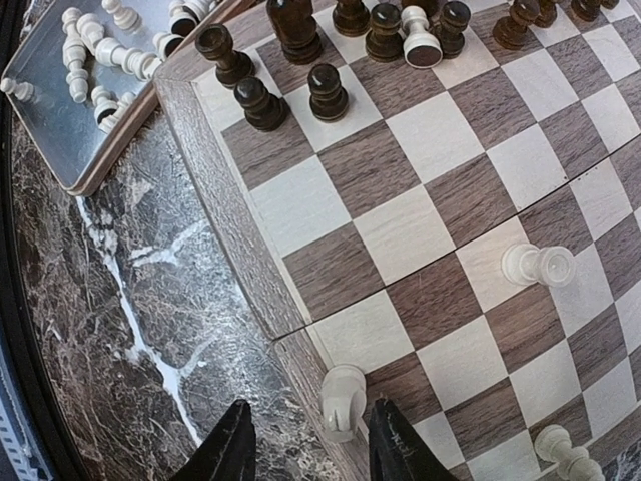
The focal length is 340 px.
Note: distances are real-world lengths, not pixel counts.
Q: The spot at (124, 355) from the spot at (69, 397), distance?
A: The straight-line distance between the spot at (124, 355) and the spot at (69, 397) is 7.2 cm.
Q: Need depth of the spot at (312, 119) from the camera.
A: The estimated depth of the spot at (312, 119) from the camera is 13.3 cm.
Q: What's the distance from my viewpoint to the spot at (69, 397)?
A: The spot at (69, 397) appears at a camera distance of 17.9 cm.
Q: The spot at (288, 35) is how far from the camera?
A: The spot at (288, 35) has a depth from the camera of 11.3 cm.
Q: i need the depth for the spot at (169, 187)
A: From the viewpoint of this photo, the spot at (169, 187) is 16.9 cm away.
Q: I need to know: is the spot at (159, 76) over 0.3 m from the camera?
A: no
